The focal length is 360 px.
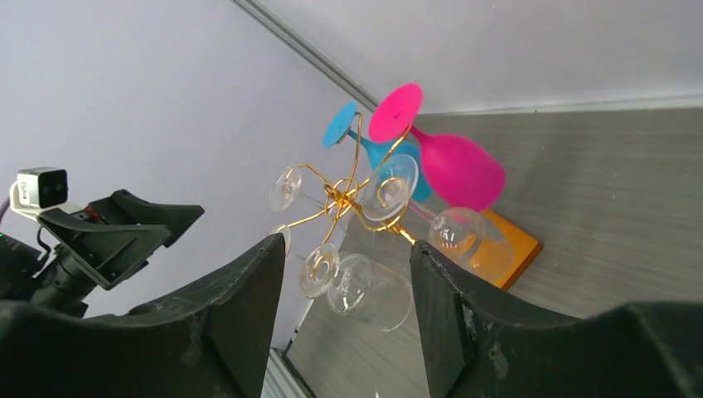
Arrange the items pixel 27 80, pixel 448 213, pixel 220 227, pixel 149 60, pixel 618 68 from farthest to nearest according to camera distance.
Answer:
pixel 220 227 > pixel 149 60 > pixel 27 80 > pixel 618 68 > pixel 448 213

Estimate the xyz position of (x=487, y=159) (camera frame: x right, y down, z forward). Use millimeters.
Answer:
(164, -49, 436)

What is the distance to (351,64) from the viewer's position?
0.883 m

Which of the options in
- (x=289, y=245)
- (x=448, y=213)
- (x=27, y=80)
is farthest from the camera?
(x=289, y=245)

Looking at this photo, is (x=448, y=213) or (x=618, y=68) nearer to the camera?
(x=448, y=213)

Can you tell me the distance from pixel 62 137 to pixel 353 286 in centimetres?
65.2

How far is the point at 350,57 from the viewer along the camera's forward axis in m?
0.857

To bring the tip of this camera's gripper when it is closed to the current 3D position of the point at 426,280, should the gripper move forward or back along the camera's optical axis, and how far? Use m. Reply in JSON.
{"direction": "back", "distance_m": 0.038}

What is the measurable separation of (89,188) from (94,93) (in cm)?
18.4

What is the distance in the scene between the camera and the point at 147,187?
0.755m

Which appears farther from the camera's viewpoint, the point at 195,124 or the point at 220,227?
the point at 220,227

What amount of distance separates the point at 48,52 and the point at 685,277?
101.7 centimetres

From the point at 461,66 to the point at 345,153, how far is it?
1.356 feet

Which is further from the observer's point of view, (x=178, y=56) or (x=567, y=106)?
(x=178, y=56)

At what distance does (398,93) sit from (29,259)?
45.6 centimetres

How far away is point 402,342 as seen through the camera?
2.185 feet

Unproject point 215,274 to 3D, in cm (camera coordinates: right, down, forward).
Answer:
(-3.8, 2.0, 9.8)

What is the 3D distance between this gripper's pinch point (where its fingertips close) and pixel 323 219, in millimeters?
857

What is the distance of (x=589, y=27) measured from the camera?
476 mm

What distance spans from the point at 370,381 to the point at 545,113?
59.8cm

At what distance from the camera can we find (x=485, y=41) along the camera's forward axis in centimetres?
59.4

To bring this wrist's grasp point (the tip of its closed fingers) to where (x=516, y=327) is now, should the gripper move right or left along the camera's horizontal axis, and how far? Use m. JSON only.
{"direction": "right", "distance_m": 0.027}

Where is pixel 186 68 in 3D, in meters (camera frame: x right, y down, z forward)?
(-0.355, -0.279, 0.755)

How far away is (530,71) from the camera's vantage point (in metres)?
0.611

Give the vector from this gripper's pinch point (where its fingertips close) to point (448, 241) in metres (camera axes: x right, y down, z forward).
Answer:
(0.104, 0.027, 0.232)

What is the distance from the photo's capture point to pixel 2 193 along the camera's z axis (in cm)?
63.0

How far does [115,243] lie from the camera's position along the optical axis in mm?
374
